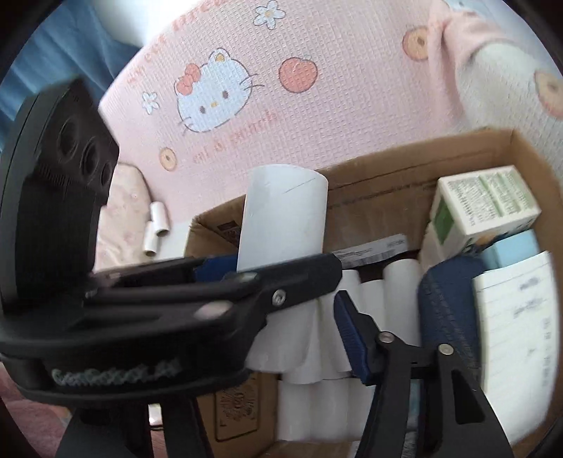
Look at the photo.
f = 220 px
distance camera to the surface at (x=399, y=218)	16.2 cm
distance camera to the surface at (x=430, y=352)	6.6 cm
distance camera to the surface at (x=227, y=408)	13.1 cm
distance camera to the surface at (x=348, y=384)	16.1 cm
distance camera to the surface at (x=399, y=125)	26.2 cm
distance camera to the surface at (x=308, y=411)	15.9 cm
